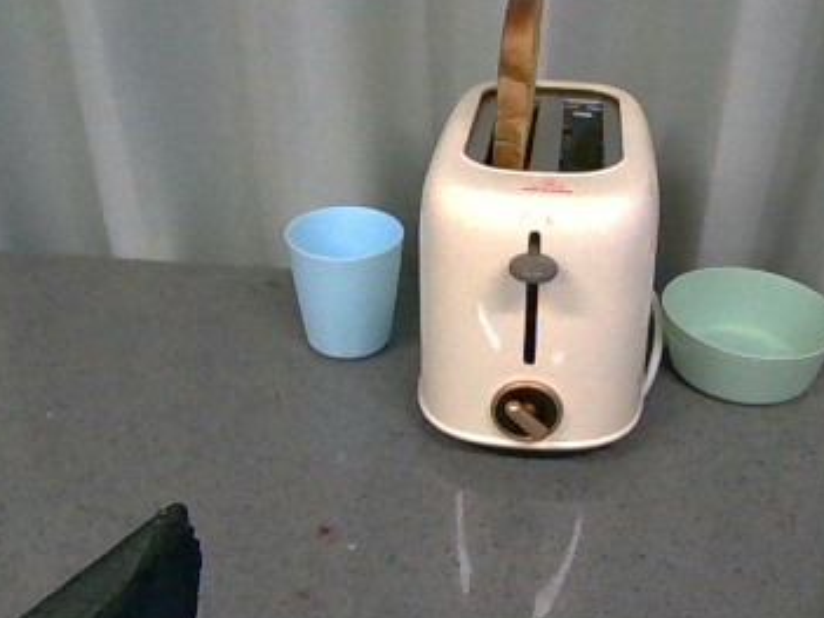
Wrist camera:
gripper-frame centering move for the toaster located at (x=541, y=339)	Right 1.5 cm, down 18.0 cm.
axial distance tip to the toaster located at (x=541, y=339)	35.9 cm.
